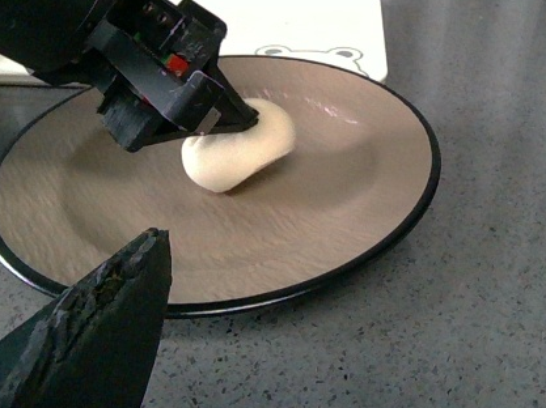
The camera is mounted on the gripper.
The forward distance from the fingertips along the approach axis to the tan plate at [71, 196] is 0.13 metres.
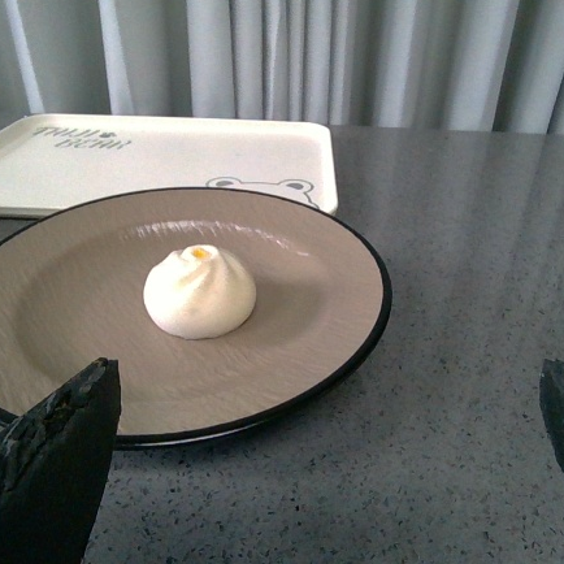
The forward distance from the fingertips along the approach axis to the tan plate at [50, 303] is 0.15 metres.
